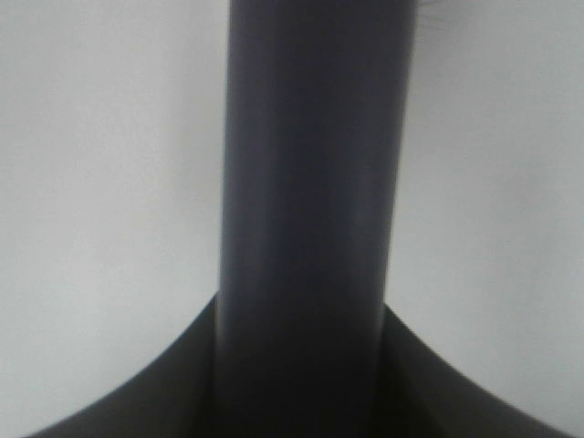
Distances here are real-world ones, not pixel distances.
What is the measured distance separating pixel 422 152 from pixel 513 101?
0.047 meters

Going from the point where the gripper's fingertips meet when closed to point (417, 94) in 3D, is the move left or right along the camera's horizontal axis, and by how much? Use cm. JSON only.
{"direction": "right", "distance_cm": 5.6}

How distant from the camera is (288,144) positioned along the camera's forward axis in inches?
3.16

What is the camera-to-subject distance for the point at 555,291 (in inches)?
9.78

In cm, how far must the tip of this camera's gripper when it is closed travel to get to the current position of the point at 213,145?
10.9

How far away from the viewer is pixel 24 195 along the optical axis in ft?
0.673

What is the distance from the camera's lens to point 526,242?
237 mm

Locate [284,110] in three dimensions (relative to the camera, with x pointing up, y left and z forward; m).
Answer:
(0.016, 0.001, 0.080)

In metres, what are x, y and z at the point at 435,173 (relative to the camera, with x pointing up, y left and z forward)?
(0.014, -0.069, 0.220)

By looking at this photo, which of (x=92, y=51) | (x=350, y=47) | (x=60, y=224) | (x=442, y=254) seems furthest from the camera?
(x=442, y=254)

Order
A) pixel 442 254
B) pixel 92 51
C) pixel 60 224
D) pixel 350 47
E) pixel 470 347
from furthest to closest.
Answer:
pixel 470 347 → pixel 442 254 → pixel 60 224 → pixel 92 51 → pixel 350 47

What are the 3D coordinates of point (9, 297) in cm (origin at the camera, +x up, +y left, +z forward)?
(-4.5, 13.6, 22.1)

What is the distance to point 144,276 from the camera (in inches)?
8.81

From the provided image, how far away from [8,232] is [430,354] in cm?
19.9

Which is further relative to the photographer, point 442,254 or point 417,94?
point 442,254

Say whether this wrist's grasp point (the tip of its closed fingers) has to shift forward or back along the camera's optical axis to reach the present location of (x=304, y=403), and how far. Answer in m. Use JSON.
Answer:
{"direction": "back", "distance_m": 0.034}

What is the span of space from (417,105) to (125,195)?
139mm

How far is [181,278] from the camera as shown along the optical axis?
8.90 inches

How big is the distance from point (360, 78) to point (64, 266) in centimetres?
19.0

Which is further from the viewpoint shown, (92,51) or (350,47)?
(92,51)

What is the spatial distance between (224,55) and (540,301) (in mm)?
208

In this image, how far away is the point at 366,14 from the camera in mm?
80

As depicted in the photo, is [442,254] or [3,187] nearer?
[3,187]

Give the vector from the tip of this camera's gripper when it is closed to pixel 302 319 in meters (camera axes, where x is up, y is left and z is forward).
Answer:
(0.010, -0.002, -0.037)

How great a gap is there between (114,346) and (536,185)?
0.743 ft

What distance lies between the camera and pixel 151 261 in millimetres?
221

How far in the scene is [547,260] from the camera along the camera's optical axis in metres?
0.242
